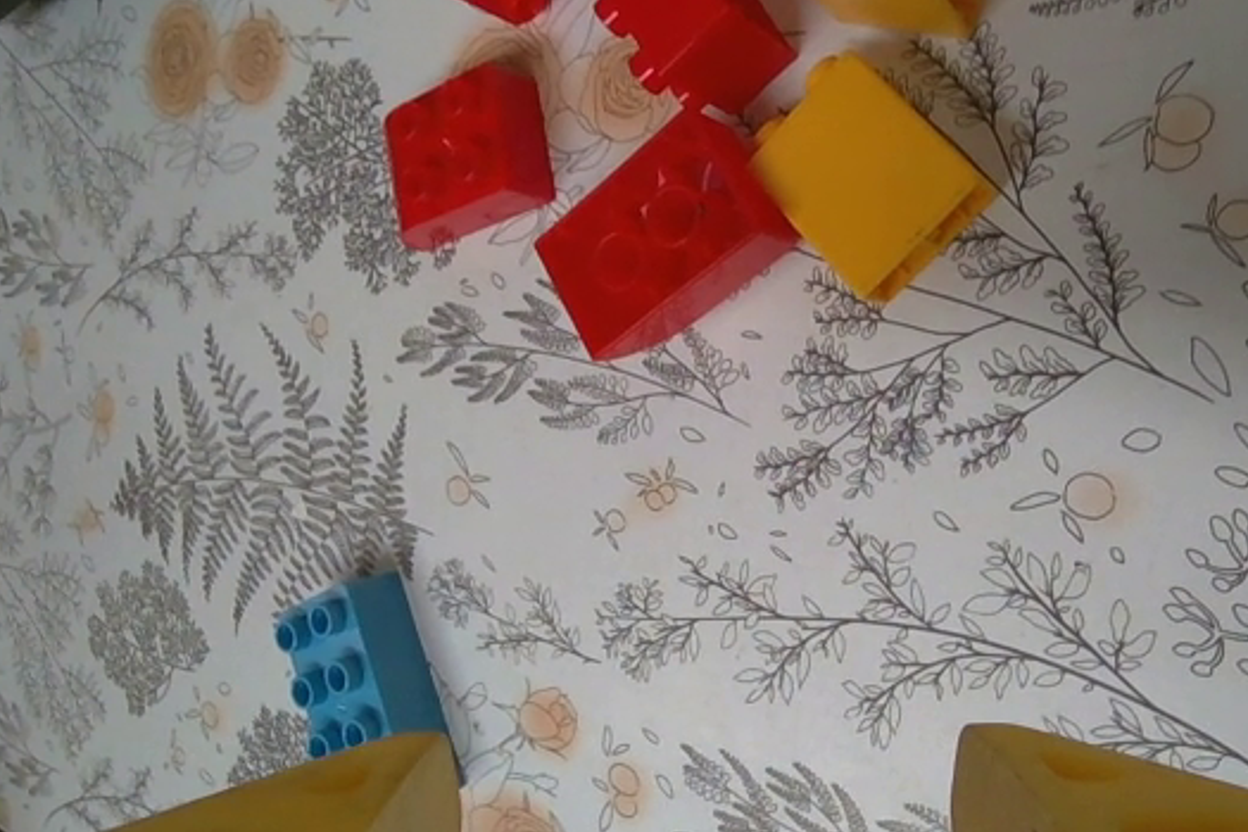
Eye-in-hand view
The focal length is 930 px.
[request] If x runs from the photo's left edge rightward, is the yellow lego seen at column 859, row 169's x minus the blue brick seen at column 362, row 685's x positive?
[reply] yes
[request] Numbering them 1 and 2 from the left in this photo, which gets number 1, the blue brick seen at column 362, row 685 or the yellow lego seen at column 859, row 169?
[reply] the blue brick
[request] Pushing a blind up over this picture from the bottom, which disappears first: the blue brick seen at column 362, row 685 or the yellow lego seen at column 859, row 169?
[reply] the blue brick
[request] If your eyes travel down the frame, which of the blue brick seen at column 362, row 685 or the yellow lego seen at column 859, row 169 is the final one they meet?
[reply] the blue brick
